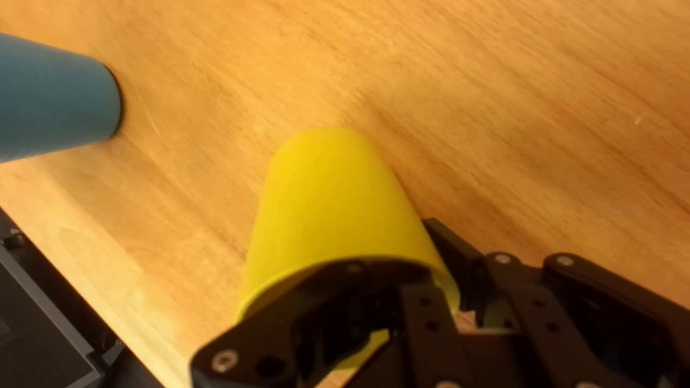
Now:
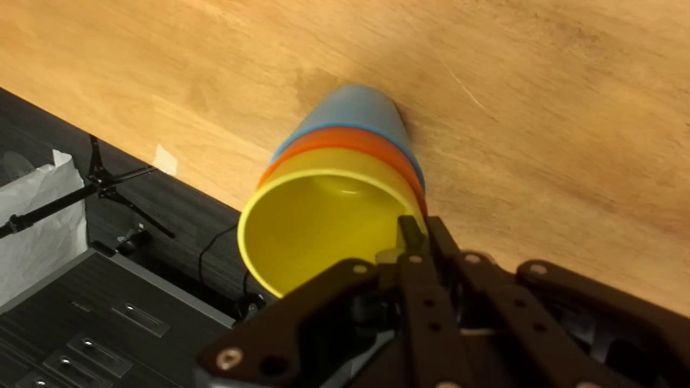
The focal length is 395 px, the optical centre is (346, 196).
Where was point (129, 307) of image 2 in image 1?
out of view
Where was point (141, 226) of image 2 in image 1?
hidden
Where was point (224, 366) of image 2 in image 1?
on the gripper
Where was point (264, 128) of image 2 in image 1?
hidden
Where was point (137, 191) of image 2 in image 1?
hidden
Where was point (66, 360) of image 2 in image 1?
out of view
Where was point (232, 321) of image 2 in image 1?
[89, 350]
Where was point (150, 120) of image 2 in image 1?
out of view
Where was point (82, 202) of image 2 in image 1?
out of view
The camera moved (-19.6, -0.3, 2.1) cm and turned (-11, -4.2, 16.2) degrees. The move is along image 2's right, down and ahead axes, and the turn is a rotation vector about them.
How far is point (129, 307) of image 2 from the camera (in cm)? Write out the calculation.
Match in image 1: out of view, so can't triangulate
Estimated depth ≈ 134.4 cm
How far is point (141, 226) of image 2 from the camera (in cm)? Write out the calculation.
Match in image 1: hidden, so can't triangulate
Estimated depth ≈ 160.0 cm
